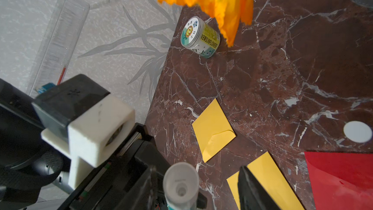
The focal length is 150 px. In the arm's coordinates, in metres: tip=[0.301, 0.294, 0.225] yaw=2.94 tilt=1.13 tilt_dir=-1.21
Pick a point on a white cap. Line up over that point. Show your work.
White cap: at (357, 131)
Where the gripper would land: (197, 171)
Gap right in the image ≈ 0.075 m
Gap up in the image ≈ 0.036 m
Image right, in the arm's axes = (cos(yaw), sin(yaw)) = (cos(2.94), sin(2.94)) = (-0.980, 0.200)
Image up, in the arm's axes = (-sin(yaw), cos(yaw)) = (-0.200, -0.980)
Move = gap right * image right + gap up * image up = 0.075 * (-0.980, 0.200) + 0.036 * (-0.200, -0.980) = (-0.081, -0.020) m
Goal = tip + move = (0.301, 0.294) + (-0.081, -0.020) = (0.220, 0.274) m
Distance to move = sqrt((-0.081)^2 + (-0.020)^2) = 0.083 m
Already lined up (within 0.02 m)? 0.083 >= 0.02, so no
